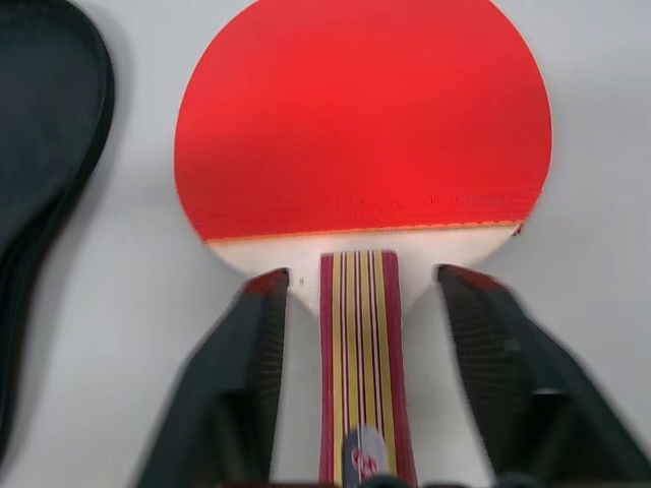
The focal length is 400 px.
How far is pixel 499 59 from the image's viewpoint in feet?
0.48

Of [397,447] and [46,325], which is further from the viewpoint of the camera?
[46,325]

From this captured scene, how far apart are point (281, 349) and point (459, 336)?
0.04 m

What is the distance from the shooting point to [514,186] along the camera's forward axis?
13.5cm

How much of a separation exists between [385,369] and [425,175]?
0.221 ft

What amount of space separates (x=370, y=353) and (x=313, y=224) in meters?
0.05

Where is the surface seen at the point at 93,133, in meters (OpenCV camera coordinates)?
(-0.103, -0.050, 0.181)

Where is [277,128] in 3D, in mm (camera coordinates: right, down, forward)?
(-16, -43, 151)

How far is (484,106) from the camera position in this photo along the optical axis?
142 mm

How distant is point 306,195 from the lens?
14.1 centimetres

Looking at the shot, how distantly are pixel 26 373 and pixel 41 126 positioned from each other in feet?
0.37

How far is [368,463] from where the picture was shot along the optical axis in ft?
0.31

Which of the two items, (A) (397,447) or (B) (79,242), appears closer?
(A) (397,447)

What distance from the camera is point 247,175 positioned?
0.15 metres

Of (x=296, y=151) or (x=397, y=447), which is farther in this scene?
(x=296, y=151)

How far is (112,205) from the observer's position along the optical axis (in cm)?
17.5

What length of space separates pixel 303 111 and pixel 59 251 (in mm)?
119

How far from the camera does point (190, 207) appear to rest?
0.503 feet

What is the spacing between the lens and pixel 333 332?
0.11 metres

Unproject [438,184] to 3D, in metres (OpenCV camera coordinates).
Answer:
(0.040, -0.020, 0.136)

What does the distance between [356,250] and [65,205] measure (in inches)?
5.23
